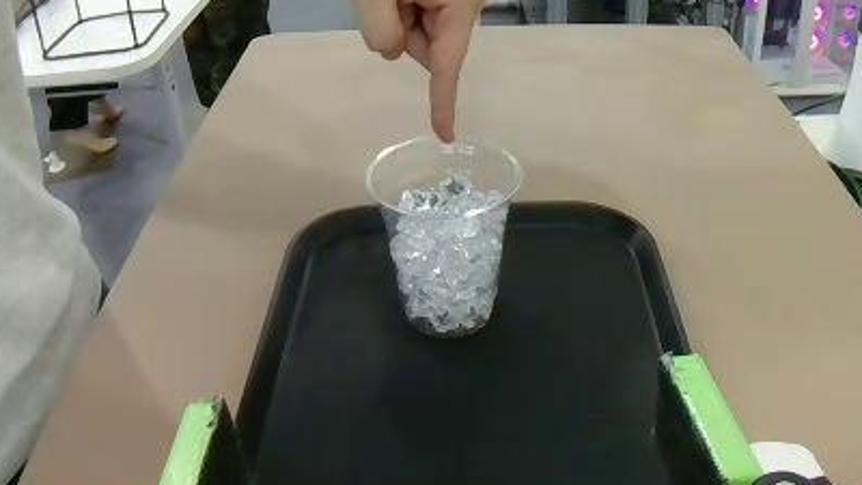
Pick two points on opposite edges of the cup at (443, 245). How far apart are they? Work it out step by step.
Physical size: about 12.2 cm
Opposite edges: (443, 143), (443, 337)
Size in pixels = 337 - 143 = 194 px
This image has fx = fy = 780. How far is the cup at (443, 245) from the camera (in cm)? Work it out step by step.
Distance from the camera = focal length * physical size / size in pixels = 780 * 12.2 / 194 = 49.1 cm
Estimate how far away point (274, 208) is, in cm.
61.8
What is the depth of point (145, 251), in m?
0.570
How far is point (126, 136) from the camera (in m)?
2.540
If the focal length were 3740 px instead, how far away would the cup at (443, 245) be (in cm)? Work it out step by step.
Distance from the camera = focal length * physical size / size in pixels = 3740 * 12.2 / 194 = 235.2 cm
